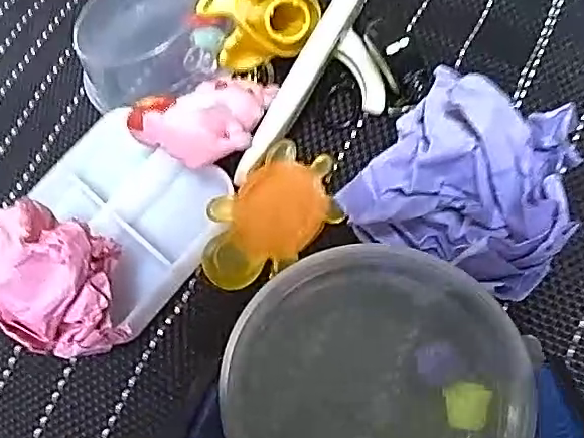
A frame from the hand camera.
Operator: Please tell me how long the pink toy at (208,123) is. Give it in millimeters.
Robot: 37 mm
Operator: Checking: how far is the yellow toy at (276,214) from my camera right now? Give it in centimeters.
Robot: 16 cm
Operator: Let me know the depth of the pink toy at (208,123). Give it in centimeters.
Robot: 16 cm
